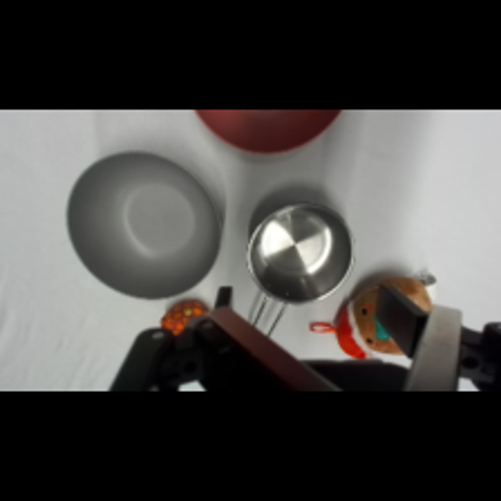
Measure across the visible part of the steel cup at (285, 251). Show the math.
Real span ≈ 12.6 cm
Edges: (266, 221), (317, 300)
Span in pixels = sqrt((317 - 266)^2 + (300 - 221)^2) = 94 px
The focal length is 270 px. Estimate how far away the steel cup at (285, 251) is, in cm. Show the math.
Depth = focal length * real span / span in pixels = 270 * 12.6 / 94 = 36.2 cm
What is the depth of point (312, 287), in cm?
37.1
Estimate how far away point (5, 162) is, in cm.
34.2
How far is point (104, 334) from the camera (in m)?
0.42
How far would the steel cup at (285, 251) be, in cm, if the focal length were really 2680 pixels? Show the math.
Depth = focal length * real span / span in pixels = 2680 * 12.6 / 94 = 359.2 cm
